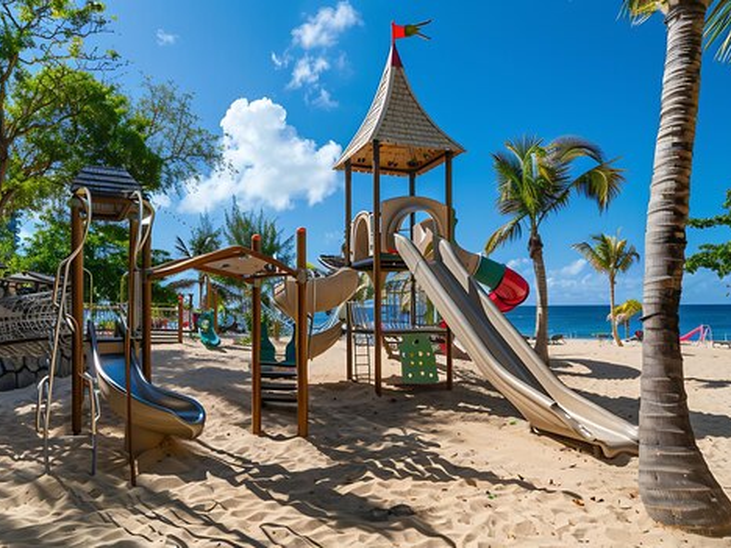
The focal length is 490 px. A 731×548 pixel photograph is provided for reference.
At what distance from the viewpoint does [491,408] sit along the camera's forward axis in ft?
30.1

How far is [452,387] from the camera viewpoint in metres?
10.7

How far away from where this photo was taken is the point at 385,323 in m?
12.3

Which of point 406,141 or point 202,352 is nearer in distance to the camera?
point 406,141

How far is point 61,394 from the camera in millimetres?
8071

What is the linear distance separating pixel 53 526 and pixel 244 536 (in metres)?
1.43

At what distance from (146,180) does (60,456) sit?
11160mm

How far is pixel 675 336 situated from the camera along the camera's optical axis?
435 centimetres

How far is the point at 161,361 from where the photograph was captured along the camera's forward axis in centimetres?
1342

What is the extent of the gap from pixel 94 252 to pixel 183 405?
1740 cm

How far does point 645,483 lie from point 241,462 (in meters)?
4.07

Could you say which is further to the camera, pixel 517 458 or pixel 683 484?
pixel 517 458

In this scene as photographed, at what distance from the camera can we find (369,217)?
11.1m

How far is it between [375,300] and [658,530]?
6680 millimetres

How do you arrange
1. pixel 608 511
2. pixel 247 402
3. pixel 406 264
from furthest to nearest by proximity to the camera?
pixel 406 264, pixel 247 402, pixel 608 511

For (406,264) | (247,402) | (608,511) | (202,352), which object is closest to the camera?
(608,511)

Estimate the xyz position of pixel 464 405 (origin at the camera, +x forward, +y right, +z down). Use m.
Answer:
(9.34, 1.83, 2.45)

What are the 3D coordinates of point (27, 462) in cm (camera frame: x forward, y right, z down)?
(501, -363, 203)

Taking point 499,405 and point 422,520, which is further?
point 499,405

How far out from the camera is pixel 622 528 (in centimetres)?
418

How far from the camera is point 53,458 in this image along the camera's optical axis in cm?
515

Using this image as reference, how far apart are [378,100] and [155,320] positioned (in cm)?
1738

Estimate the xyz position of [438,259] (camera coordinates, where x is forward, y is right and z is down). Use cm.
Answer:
(1005, 144, -28)
